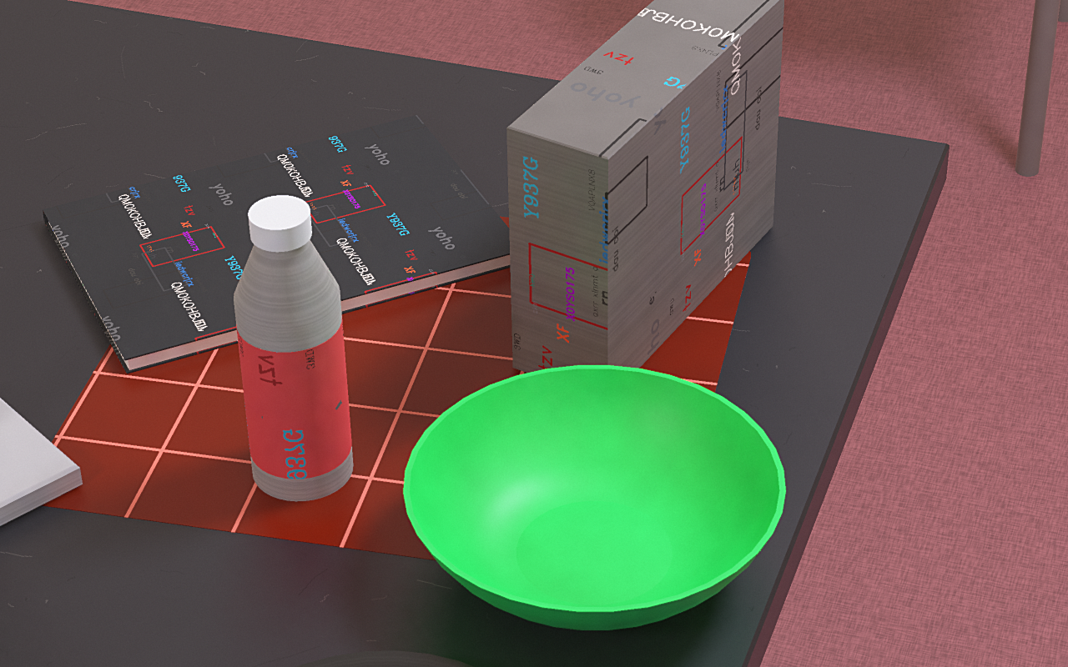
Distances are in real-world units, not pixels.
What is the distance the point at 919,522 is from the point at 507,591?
1.293 m

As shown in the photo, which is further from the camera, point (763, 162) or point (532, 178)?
point (763, 162)

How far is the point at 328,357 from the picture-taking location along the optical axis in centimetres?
123.6

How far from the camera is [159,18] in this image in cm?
168.8

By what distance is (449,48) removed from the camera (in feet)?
10.492

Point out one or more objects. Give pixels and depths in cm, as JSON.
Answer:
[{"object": "box", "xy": [642, 181], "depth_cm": 129.3}, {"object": "bottle", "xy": [292, 358], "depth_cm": 122.5}]

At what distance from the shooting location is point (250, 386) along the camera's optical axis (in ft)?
4.091

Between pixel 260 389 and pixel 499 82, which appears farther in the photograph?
pixel 499 82

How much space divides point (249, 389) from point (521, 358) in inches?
6.91

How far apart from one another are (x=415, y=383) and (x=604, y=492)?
5.58 inches

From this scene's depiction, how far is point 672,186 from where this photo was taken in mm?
1329

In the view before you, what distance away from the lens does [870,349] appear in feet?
4.534

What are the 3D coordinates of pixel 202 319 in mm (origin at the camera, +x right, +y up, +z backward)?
(-186, 8, -1391)

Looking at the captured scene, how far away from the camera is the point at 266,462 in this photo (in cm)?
127.1

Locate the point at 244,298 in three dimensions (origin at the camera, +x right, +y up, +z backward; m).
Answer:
(-0.142, 0.017, -1.219)

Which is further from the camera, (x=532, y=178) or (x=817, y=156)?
(x=817, y=156)

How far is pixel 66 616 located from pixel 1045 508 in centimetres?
144.4

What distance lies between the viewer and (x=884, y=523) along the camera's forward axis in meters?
2.443
